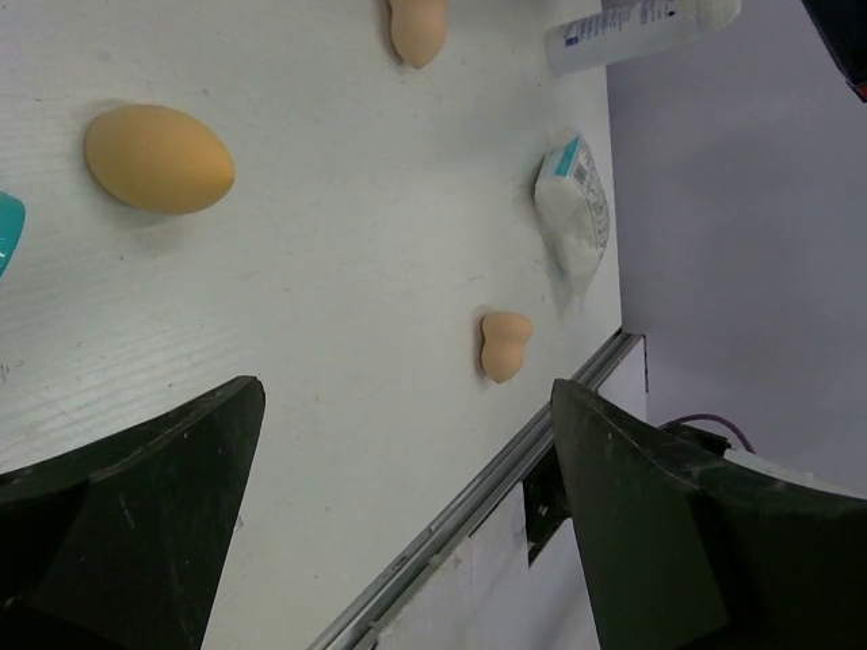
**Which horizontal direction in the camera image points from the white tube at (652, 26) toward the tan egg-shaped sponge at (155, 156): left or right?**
left

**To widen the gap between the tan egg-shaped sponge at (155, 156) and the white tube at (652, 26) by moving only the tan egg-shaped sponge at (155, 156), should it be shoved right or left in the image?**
left

